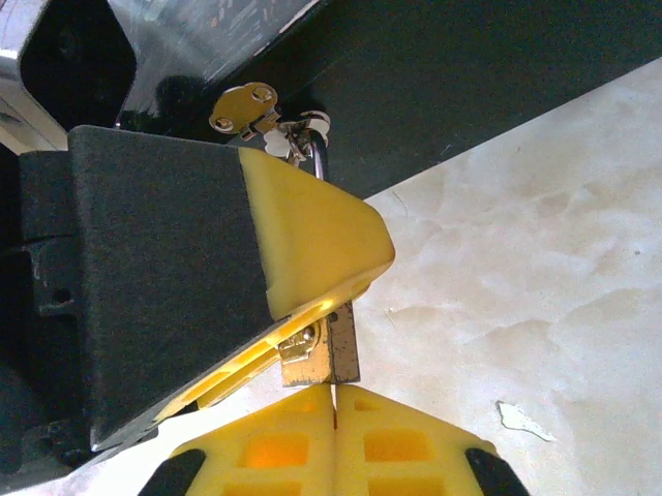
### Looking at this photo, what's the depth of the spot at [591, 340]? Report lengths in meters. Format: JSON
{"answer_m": 0.115}

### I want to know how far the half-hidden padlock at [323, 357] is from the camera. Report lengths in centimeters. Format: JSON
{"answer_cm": 9.0}

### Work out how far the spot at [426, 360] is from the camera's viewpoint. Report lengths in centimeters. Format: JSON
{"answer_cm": 14.5}

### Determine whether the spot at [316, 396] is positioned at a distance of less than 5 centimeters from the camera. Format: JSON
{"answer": false}

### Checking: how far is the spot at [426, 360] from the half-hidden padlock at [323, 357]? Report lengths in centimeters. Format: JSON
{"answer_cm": 6.8}

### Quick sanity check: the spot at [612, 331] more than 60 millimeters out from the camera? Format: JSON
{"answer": true}

